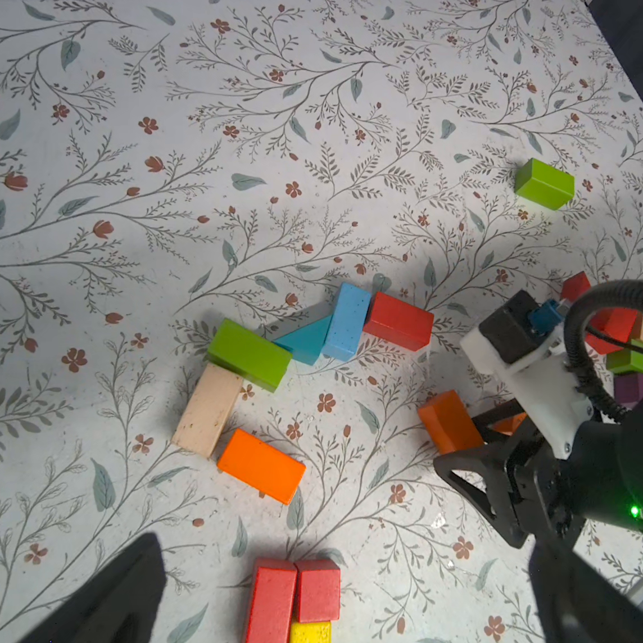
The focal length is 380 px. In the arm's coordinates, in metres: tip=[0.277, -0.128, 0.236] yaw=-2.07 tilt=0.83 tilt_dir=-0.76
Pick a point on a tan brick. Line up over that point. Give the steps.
Tan brick: at (206, 418)
Spot straight below the gripper: (273, 500)
Error right in the picture: about -0.052 m
Error up in the picture: about 0.053 m
Picture right, in the arm's axes = (cos(yaw), sin(yaw)) = (cos(-2.07), sin(-2.07)) = (-0.479, -0.878)
Picture up, in the arm's axes = (-sin(yaw), cos(yaw)) = (0.878, -0.479)
Move = error right * picture right + error up * picture up = -0.052 * (-0.479, -0.878) + 0.053 * (0.878, -0.479) = (0.071, 0.020) m
Goal = tip + move = (0.277, -0.128) + (0.071, 0.020) = (0.348, -0.108) m
Length of the move = sqrt(0.071^2 + 0.020^2) = 0.074 m
Already lined up (within 0.02 m)? 0.074 >= 0.02, so no
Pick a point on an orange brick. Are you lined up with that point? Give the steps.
Orange brick: at (260, 464)
Spot straight below the gripper: (273, 500)
Error right in the picture: about -0.011 m
Error up in the picture: about 0.022 m
Picture right, in the arm's axes = (cos(yaw), sin(yaw)) = (cos(-2.07), sin(-2.07)) = (-0.479, -0.878)
Picture up, in the arm's axes = (-sin(yaw), cos(yaw)) = (0.878, -0.479)
Move = error right * picture right + error up * picture up = -0.011 * (-0.479, -0.878) + 0.022 * (0.878, -0.479) = (0.025, -0.001) m
Goal = tip + move = (0.277, -0.128) + (0.025, -0.001) = (0.302, -0.129) m
Length of the move = sqrt(0.025^2 + (-0.001)^2) = 0.025 m
Lined up (within 0.02 m)? 0.025 >= 0.02, so no
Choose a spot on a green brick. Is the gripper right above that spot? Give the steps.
Green brick: at (250, 354)
Spot straight below the gripper: (273, 500)
Error right in the picture: about -0.024 m
Error up in the picture: about 0.098 m
Picture right, in the arm's axes = (cos(yaw), sin(yaw)) = (cos(-2.07), sin(-2.07)) = (-0.479, -0.878)
Picture up, in the arm's axes = (-sin(yaw), cos(yaw)) = (0.878, -0.479)
Move = error right * picture right + error up * picture up = -0.024 * (-0.479, -0.878) + 0.098 * (0.878, -0.479) = (0.098, -0.026) m
Goal = tip + move = (0.277, -0.128) + (0.098, -0.026) = (0.375, -0.154) m
Length of the move = sqrt(0.098^2 + (-0.026)^2) = 0.101 m
Lined up (within 0.02 m)? 0.101 >= 0.02, so no
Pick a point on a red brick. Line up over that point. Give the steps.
Red brick: at (397, 322)
Spot straight below the gripper: (273, 500)
Error right in the picture: about 0.100 m
Error up in the picture: about 0.136 m
Picture right, in the arm's axes = (cos(yaw), sin(yaw)) = (cos(-2.07), sin(-2.07)) = (-0.479, -0.878)
Picture up, in the arm's axes = (-sin(yaw), cos(yaw)) = (0.878, -0.479)
Move = error right * picture right + error up * picture up = 0.100 * (-0.479, -0.878) + 0.136 * (0.878, -0.479) = (0.072, -0.153) m
Goal = tip + move = (0.277, -0.128) + (0.072, -0.153) = (0.349, -0.281) m
Length of the move = sqrt(0.072^2 + (-0.153)^2) = 0.169 m
Already lined up (within 0.02 m)? 0.169 >= 0.02, so no
